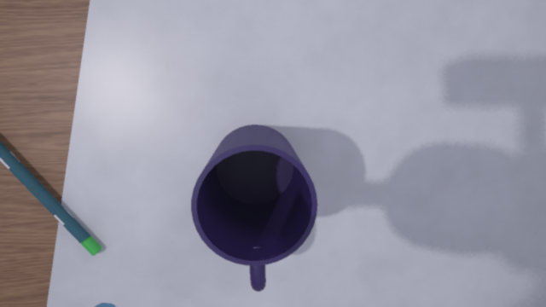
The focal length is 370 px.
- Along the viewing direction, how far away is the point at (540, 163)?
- 0.318 m
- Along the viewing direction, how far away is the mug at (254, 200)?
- 0.308 m
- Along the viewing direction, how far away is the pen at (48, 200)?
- 0.295 m
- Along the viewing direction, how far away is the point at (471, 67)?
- 0.301 m
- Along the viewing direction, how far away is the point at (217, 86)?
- 0.294 m
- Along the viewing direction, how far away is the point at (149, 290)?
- 0.322 m
